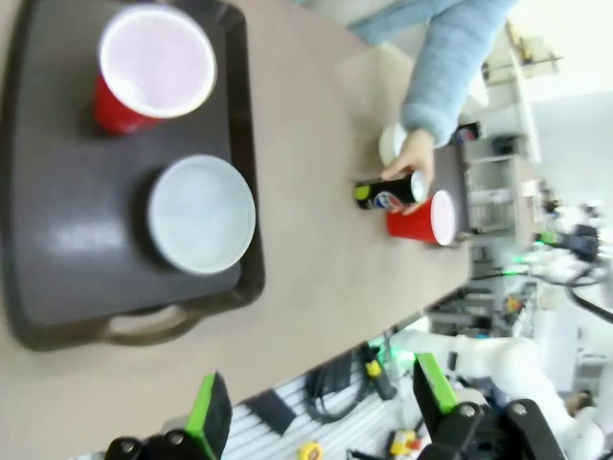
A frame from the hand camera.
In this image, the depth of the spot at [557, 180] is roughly 10 ft.
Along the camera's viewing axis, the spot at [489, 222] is 10 ft out.
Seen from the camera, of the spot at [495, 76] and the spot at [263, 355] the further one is the spot at [495, 76].
